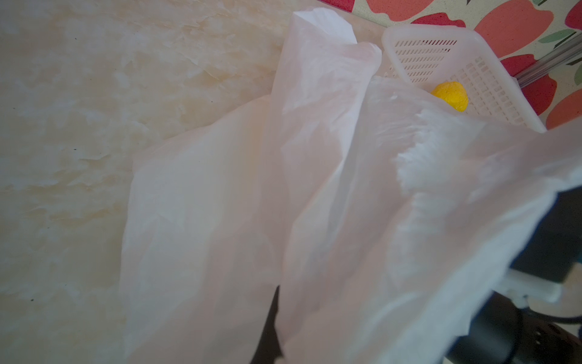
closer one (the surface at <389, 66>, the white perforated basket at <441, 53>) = surface at <389, 66>
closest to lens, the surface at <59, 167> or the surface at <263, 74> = surface at <59, 167>
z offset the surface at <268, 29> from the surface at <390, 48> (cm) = 8
